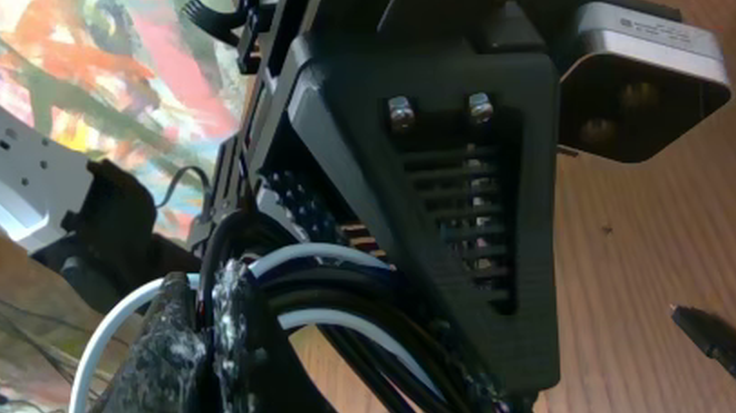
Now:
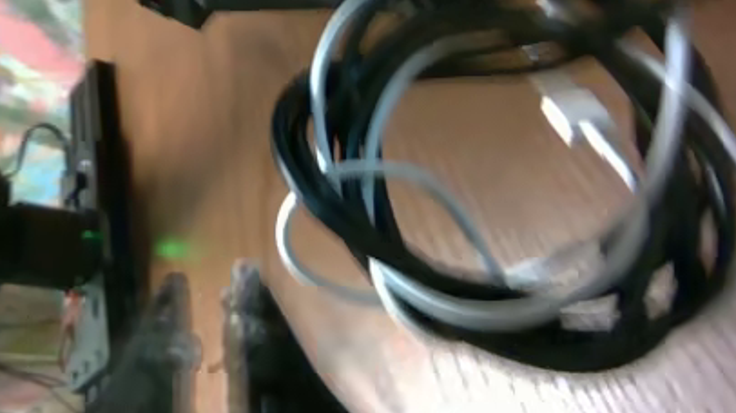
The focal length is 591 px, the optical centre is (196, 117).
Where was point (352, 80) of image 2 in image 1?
moved
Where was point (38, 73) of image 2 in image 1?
[183, 106]
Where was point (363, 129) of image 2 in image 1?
moved
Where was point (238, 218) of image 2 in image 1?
hidden
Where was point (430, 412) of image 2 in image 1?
out of view
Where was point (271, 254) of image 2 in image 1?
hidden
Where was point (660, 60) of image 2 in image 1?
out of view
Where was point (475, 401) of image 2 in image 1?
out of view
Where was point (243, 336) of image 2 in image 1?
on the gripper
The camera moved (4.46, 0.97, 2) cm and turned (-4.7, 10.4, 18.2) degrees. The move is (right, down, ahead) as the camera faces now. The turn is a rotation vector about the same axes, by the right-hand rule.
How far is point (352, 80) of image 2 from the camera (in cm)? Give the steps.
Same point in image 1: it moved, so can't triangulate
Depth by eye ≈ 14.4 cm
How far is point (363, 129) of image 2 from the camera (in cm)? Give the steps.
Same point in image 1: it moved, so can't triangulate
Depth by eye ≈ 14.1 cm
